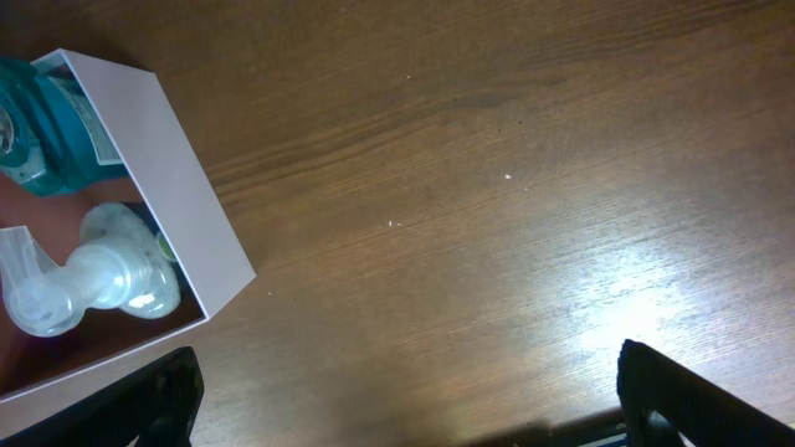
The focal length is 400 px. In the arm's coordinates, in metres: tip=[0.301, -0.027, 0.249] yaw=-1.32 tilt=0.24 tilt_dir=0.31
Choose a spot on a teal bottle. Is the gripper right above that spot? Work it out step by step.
Teal bottle: pixel (59, 155)
Spot straight below the gripper: (399, 205)
Gap right in the picture: about -0.191 m
Gap up in the picture: about 0.045 m
Picture right, in the arm's axes = (cos(yaw), sin(yaw)) = (cos(-1.32), sin(-1.32)) = (0.248, -0.969)
Picture up, in the arm's axes = (-sin(yaw), cos(yaw)) = (0.969, 0.248)
Move = gap right * picture right + gap up * picture up = -0.191 * (0.248, -0.969) + 0.045 * (0.969, 0.248) = (-0.004, 0.196) m
Goal = tip + move = (0.301, -0.027) + (-0.004, 0.196) = (0.297, 0.169) m
Distance to move = sqrt((-0.004)^2 + 0.196^2) = 0.196 m
Lined up (within 0.02 m)? 0.196 >= 0.02, so no
